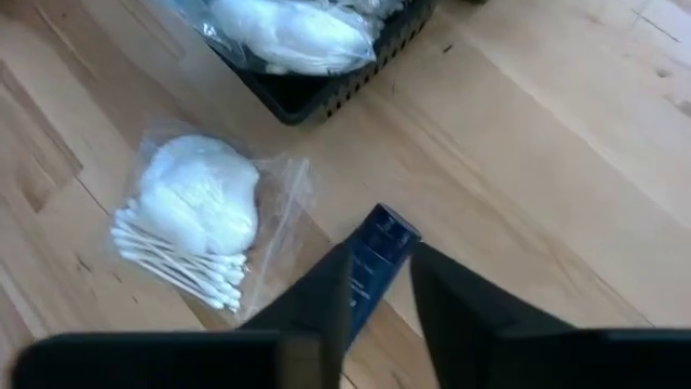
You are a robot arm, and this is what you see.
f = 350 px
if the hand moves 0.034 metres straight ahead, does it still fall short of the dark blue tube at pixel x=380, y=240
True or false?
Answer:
true
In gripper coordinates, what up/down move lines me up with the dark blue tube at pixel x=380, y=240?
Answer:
down: 0.024 metres
